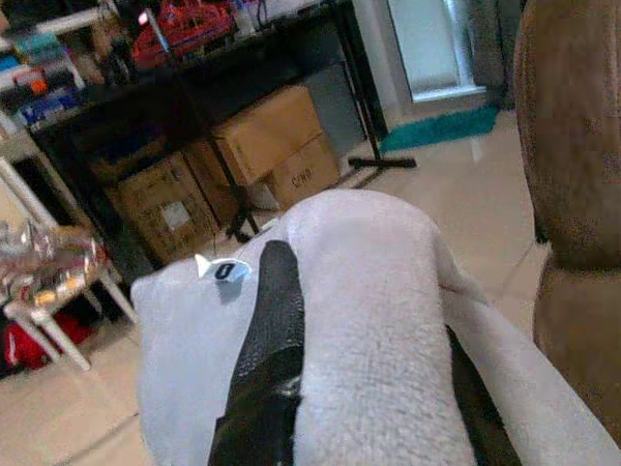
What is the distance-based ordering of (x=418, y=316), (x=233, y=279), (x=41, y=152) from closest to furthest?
1. (x=418, y=316)
2. (x=233, y=279)
3. (x=41, y=152)

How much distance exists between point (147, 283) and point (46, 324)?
48.72 inches

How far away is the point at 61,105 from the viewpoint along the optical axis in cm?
141.0

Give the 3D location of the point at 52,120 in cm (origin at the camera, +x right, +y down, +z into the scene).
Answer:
(-68.9, -30.0, 110.0)

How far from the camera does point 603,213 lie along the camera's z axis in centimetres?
34.7

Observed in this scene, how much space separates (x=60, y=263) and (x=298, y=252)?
131.1 cm

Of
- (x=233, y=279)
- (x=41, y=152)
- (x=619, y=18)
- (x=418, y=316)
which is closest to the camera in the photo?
(x=418, y=316)

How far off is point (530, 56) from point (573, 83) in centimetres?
4.5

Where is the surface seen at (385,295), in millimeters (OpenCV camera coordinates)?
(11, 9, 60)

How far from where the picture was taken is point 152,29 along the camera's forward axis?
120.6 cm

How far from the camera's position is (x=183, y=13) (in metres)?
1.170

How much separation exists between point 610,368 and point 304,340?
0.350 metres

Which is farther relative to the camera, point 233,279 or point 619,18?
point 619,18

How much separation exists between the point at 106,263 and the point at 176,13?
29.84 inches

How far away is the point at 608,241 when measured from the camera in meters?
0.357

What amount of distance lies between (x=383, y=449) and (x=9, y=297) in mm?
1409

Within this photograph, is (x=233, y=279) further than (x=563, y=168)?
No

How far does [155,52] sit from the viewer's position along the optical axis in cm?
124.1

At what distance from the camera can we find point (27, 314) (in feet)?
3.955

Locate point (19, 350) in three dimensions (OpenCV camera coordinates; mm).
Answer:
(-932, 376, 1324)

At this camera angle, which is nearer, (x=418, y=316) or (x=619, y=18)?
(x=418, y=316)

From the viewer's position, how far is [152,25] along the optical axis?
1157 millimetres

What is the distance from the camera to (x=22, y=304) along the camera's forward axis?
117.0 centimetres
